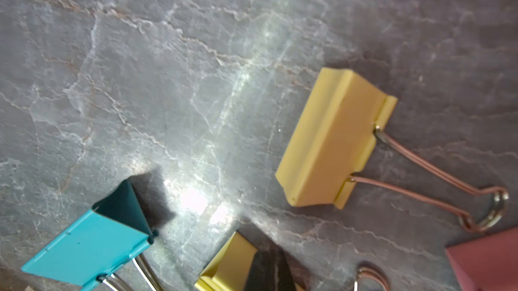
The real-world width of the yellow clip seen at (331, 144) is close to 3 cm.
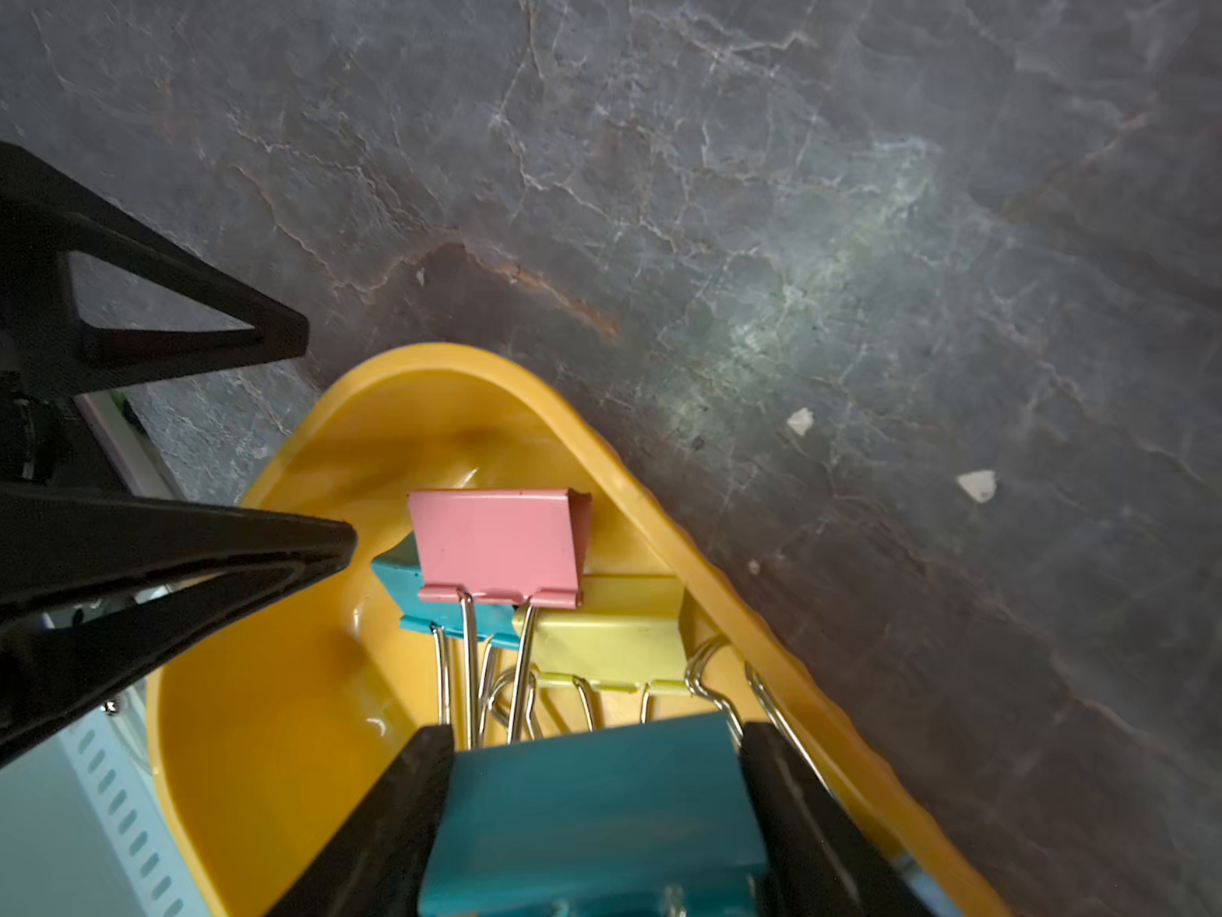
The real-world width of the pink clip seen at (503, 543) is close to 3 cm.
